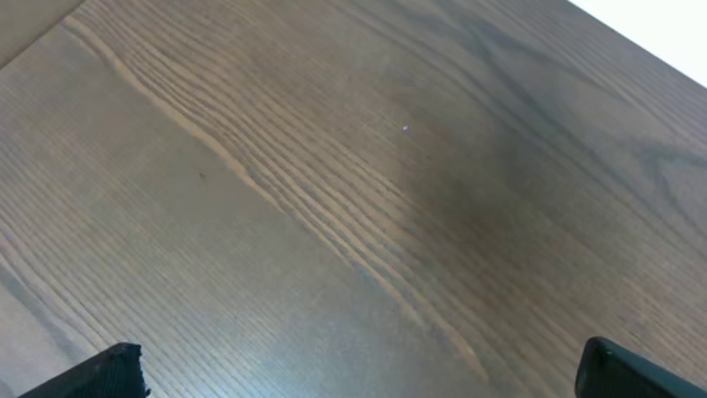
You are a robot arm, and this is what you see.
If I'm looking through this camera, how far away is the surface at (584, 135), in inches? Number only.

16

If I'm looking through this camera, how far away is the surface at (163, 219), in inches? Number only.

15

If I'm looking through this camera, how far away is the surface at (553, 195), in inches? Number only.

16

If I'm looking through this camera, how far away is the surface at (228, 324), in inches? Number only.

14

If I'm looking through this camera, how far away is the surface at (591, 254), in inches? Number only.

15

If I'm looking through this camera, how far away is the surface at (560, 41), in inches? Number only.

18

